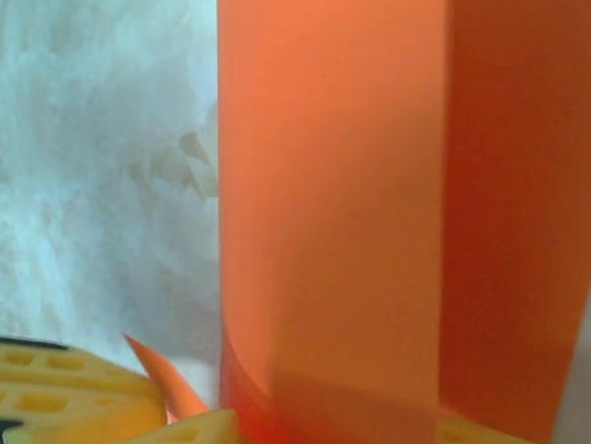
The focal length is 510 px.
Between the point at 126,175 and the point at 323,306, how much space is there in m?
0.114

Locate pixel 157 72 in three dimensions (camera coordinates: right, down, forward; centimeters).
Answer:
(-4.3, -4.7, 16.2)

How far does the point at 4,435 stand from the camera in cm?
9.7

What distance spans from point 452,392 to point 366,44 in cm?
6.9

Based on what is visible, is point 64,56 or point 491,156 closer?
point 491,156

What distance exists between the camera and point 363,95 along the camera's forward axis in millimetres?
93

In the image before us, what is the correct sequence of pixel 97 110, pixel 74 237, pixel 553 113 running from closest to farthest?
1. pixel 553 113
2. pixel 97 110
3. pixel 74 237

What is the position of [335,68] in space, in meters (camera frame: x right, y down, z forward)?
(0.008, -0.029, 0.096)

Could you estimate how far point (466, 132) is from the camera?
0.089 meters

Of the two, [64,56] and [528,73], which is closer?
[528,73]

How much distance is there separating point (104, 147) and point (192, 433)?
0.468ft

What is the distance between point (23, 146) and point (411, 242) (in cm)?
23.4

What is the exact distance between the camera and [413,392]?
0.279ft

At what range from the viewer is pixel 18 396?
0.381ft

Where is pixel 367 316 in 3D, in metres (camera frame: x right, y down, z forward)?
(0.013, 0.018, 0.092)

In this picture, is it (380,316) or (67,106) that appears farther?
(67,106)

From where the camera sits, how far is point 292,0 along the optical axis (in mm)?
103

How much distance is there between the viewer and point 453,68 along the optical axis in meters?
0.088

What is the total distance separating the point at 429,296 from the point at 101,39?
0.515ft

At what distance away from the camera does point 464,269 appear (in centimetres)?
9.3

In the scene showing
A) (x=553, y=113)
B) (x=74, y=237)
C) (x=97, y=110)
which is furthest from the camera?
(x=74, y=237)

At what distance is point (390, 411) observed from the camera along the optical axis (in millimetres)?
88

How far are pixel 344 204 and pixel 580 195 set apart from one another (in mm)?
40
